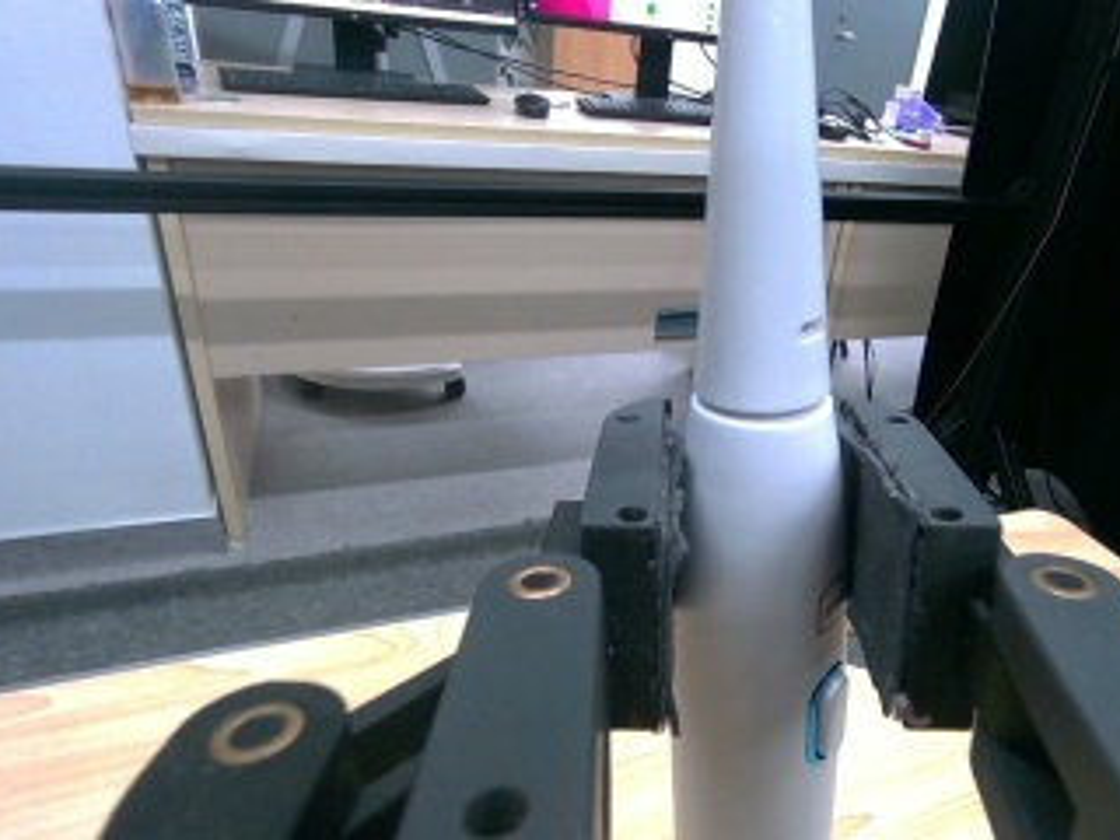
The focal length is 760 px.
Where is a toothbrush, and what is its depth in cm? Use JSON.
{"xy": [757, 526], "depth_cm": 9.0}
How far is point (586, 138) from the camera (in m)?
1.22
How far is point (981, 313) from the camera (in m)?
1.41
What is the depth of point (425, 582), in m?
1.26
